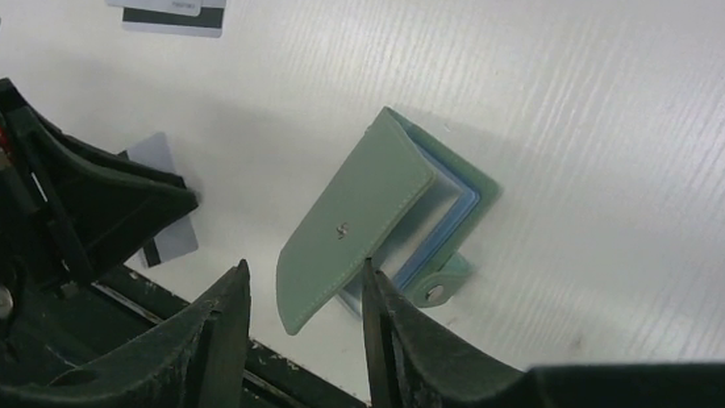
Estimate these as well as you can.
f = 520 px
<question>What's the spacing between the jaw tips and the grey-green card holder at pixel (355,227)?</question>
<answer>Roughly 0.096m.</answer>
